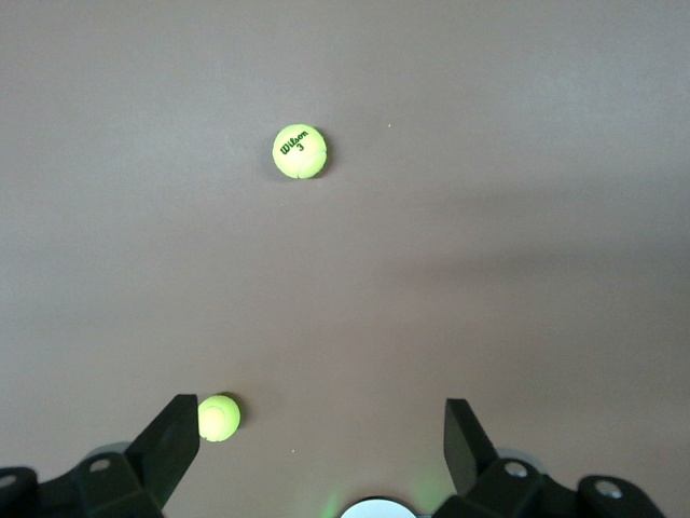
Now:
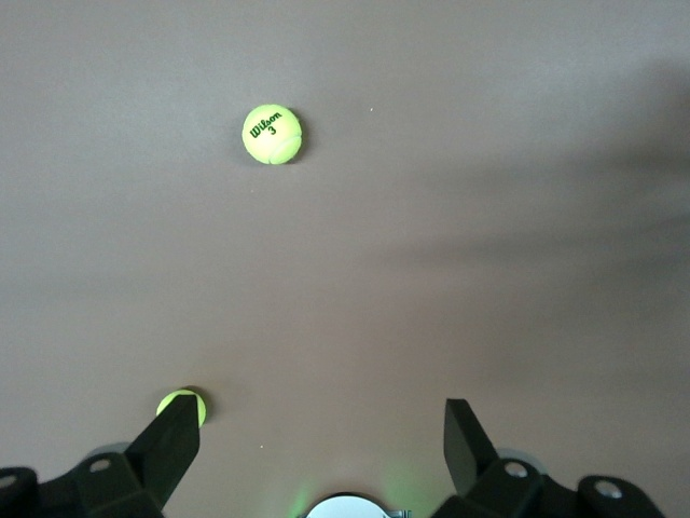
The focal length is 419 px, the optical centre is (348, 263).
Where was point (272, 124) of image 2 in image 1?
[300, 142]
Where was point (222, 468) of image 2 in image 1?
[256, 473]
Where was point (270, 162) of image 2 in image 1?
[298, 177]
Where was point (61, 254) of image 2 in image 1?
[108, 269]
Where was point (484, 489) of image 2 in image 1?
on the gripper
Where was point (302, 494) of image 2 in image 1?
[334, 498]
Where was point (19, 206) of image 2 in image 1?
[72, 226]
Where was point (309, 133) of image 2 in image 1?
[333, 149]
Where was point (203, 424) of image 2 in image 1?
[237, 428]
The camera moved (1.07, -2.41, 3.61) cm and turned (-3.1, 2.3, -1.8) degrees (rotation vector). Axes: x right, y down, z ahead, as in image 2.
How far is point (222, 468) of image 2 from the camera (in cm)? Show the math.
Same point in image 1: (256, 473)
Lens distortion: small
With the camera's turn undone = (256, 473) rotated by (3.1, -2.3, 1.8) degrees = (235, 444)
Shift in y = 444 - 468 = -24 px
Pixels from centre = 444 - 263 = 181 px
Depth = (focal length * move down - pixels from centre * move ahead) / shift = (419 * (-2.41) - 181 * 3.61) / (-24) = (-1009.79 - 653.41) / (-24) = -1663.2 / (-24) = 69.3 cm
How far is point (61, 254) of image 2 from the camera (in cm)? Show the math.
Same point in image 1: (108, 269)
Lens distortion: small
With the camera's turn undone = (108, 269) rotated by (3.1, -2.3, 1.8) degrees = (85, 238)
Shift in x = 85 - 61 = 24 px
Pixels from centre = 85 - 348 = -263 px
Depth = (focal length * move right - pixels from centre * move ahead) / shift = (419 * 1.07 - (-263) * 3.61) / 24 = (448.33 - (-949.43)) / 24 = 1397.76 / 24 = 58.2 cm
